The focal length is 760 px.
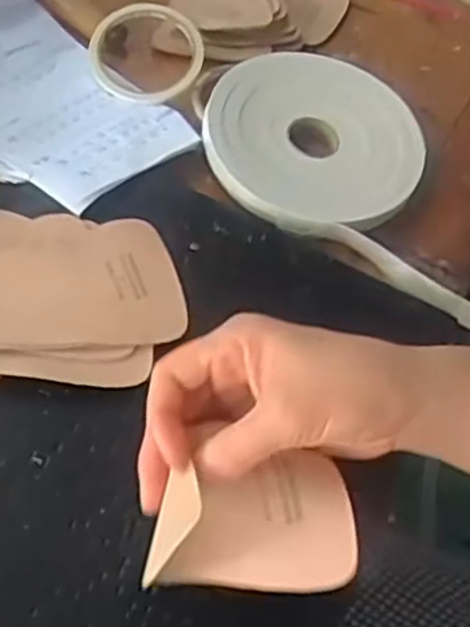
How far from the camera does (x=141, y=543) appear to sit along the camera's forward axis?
0.39 meters

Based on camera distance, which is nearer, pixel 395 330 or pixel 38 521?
pixel 38 521

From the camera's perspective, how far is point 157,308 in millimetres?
447

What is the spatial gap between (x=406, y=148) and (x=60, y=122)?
26.1cm

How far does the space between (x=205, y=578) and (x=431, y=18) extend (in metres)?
0.55

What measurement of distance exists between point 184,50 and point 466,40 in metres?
0.26

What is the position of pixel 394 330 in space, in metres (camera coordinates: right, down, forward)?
(0.100, 0.010, 0.491)

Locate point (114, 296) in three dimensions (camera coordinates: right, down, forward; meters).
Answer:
(-0.071, -0.010, 0.443)

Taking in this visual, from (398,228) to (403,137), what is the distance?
89 mm

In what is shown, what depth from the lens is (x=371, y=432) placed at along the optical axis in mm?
356

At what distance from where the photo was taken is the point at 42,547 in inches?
15.08

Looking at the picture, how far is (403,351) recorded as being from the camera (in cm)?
37.3

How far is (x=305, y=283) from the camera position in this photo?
1.597 ft

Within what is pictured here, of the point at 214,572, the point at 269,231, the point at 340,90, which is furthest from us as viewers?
the point at 340,90

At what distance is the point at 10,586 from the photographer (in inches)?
14.61

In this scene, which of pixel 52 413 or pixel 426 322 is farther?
pixel 426 322

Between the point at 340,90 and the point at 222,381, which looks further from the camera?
the point at 340,90

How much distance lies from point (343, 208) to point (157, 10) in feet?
0.75

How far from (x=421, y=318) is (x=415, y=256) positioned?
0.180 feet

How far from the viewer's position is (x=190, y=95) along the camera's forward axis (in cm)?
58.4

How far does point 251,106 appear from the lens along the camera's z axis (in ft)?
1.83

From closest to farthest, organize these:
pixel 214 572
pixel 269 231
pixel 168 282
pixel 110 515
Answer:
pixel 214 572 → pixel 110 515 → pixel 168 282 → pixel 269 231

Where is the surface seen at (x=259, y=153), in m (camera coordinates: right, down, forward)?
(0.017, -0.115, 0.539)
